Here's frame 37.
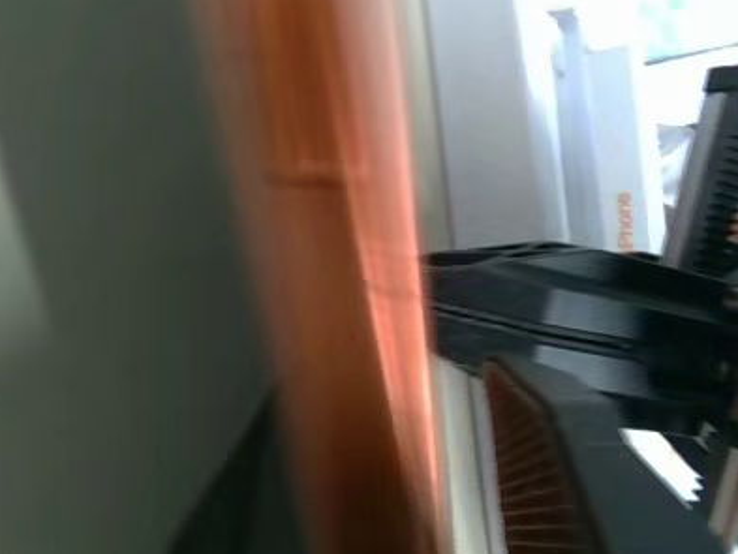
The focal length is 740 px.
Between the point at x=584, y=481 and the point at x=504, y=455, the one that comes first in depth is the point at x=584, y=481.
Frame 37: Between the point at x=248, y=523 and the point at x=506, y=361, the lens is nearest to the point at x=248, y=523.
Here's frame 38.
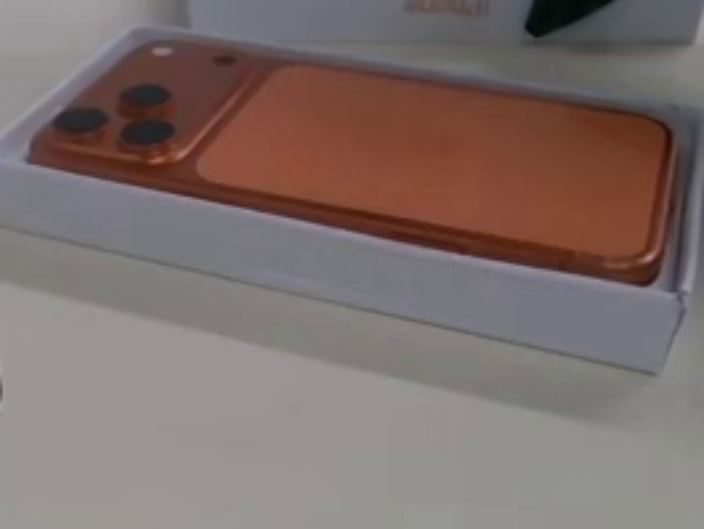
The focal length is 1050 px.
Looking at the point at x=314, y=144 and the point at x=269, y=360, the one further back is the point at x=314, y=144.
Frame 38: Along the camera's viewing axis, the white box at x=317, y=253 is 245 mm out.
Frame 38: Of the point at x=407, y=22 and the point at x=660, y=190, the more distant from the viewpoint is the point at x=407, y=22.
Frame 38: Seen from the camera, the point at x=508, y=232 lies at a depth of 242 mm.
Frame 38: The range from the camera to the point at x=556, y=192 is 259 mm.
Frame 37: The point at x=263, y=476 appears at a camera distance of 66 mm.
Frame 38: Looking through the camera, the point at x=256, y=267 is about 252 mm away.
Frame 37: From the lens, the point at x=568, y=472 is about 68 mm away.
